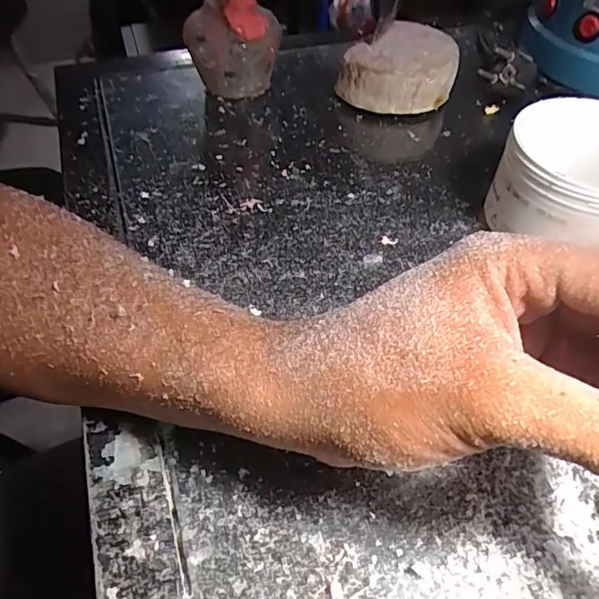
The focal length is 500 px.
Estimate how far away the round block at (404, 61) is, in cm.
39.1
